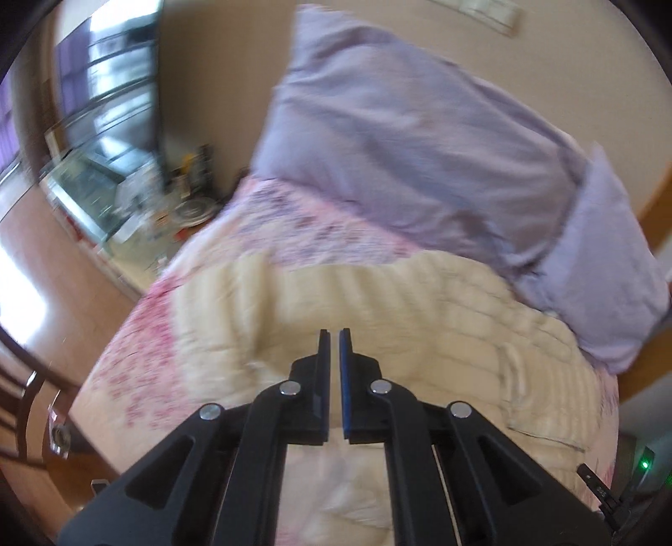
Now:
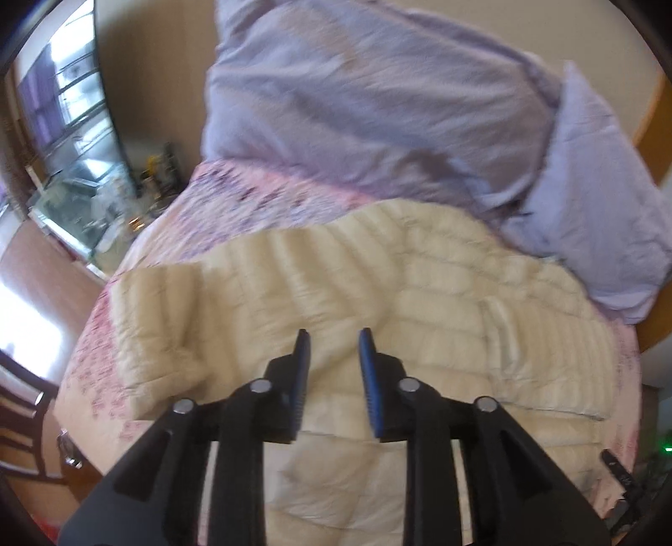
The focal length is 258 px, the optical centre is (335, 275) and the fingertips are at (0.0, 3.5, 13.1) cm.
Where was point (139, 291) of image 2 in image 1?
[208, 303]
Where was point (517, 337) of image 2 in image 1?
[525, 377]
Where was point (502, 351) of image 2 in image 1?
[513, 388]
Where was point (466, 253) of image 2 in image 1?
[491, 304]
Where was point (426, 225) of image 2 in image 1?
[463, 278]
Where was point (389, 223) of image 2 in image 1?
[435, 273]
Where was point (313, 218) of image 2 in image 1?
[369, 257]
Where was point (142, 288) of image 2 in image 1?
[212, 302]
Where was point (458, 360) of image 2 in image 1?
[480, 392]
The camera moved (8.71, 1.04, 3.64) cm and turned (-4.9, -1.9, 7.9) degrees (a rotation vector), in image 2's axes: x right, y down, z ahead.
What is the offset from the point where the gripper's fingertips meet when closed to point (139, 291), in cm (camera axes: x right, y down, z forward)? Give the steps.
Match in image 1: (208, 303)
Lens distortion: too large to triangulate
Estimated depth: about 21.4 cm
Right of the camera: about -20.6 cm
Down from the camera: about 1.7 cm
From the fingertips = (right, down, depth) - fingertips = (-20.6, 1.7, 21.4) - (0.0, 3.5, 13.1) = (-20.6, -1.8, 8.3) cm
If I closed now, would that point be between the fingertips? no
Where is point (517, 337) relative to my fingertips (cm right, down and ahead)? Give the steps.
Match in image 1: (525, 377)
Lens distortion: too large to triangulate
Estimated depth: about 23.9 cm
Right of the camera: about 21.3 cm
Down from the camera: about 7.3 cm
From the fingertips = (right, down, depth) - fingertips = (21.3, 7.3, 23.9) - (0.0, 3.5, 13.1) = (21.3, 3.8, 10.8) cm
If I closed now, would that point be between the fingertips? no
